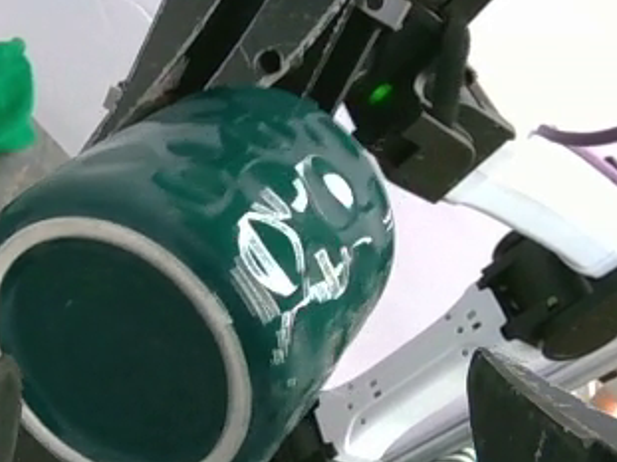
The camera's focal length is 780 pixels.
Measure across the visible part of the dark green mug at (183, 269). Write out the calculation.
Real size: about 7.9 cm
Edges: (102, 143), (288, 432)
Apparent size = sqrt((288 - 102)^2 + (432 - 143)^2) = 344 px
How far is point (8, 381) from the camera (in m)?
0.14
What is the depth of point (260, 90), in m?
0.22
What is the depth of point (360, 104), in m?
0.37
